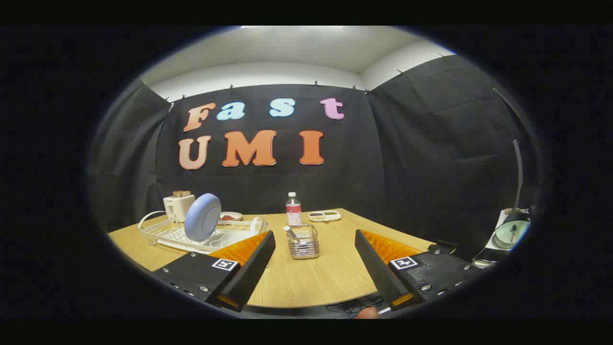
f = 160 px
**Note to self: check how much farther the divided tray seen at (324, 216) is from the camera than the pale blue plate seen at (203, 217).**
0.408 m

**Which is further into the scene, the wooden table seen at (330, 268) or the white toaster seen at (178, 205)?**
The white toaster

**Depth of the point at (359, 99) from the viewer?**
1.063 m

**Say the depth of the point at (349, 161).**
1.007 m

**Tell me the distance from the viewpoint to the point at (284, 74).**
1.350 m

**Given 0.37 m, is the point at (428, 136) nearer the camera than that? (Y/N)**
N

